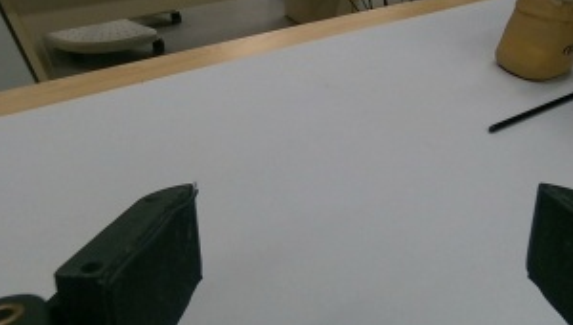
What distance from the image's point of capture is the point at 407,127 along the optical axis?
34.5 cm

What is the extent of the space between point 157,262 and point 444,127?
312mm

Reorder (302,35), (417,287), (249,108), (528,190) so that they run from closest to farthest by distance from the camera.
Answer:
(417,287) < (528,190) < (249,108) < (302,35)

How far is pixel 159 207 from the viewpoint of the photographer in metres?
0.09

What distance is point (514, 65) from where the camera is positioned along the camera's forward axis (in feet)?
1.31

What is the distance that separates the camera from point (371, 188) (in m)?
0.29

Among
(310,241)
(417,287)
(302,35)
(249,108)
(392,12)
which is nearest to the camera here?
(417,287)

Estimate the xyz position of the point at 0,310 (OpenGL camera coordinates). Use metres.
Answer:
(-0.043, -0.023, -0.066)

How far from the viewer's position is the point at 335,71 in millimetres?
426

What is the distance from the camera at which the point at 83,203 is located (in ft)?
0.96

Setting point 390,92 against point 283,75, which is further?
point 283,75

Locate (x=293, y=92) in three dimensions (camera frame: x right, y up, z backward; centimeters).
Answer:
(0.7, 6.6, -39.7)

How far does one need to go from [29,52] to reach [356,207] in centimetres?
135.8

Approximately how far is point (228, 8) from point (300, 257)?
226.6 cm

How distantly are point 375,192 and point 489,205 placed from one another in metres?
0.08

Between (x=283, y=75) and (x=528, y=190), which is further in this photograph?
(x=283, y=75)

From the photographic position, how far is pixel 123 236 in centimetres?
7.5

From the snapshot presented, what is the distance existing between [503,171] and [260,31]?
1889 millimetres

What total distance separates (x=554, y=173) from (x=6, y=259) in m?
0.37

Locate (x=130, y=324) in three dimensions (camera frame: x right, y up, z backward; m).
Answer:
(-0.025, -0.026, -0.068)

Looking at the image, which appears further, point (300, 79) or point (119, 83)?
point (119, 83)

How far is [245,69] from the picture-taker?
43.8cm

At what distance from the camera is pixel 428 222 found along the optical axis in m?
0.26
